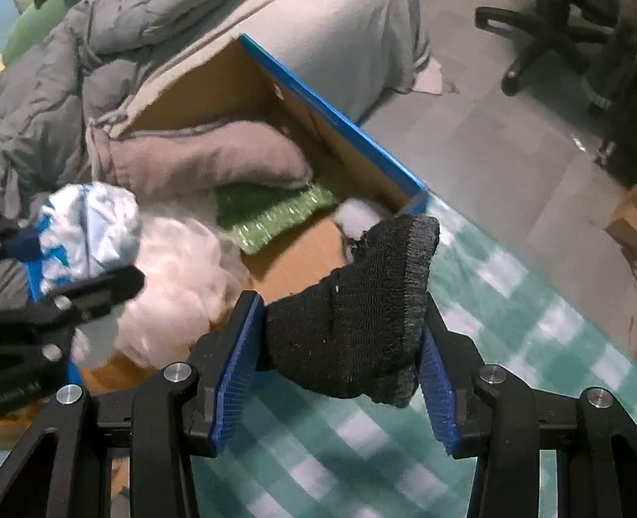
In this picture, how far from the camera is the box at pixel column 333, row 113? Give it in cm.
23.8
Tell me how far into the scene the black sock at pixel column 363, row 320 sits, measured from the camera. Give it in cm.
10.2
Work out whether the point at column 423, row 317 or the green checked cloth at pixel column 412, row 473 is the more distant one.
green checked cloth at pixel column 412, row 473
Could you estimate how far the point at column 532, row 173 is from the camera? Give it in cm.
97.2
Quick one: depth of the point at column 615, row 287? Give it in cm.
82.9
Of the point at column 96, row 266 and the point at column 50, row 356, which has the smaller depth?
point at column 50, row 356
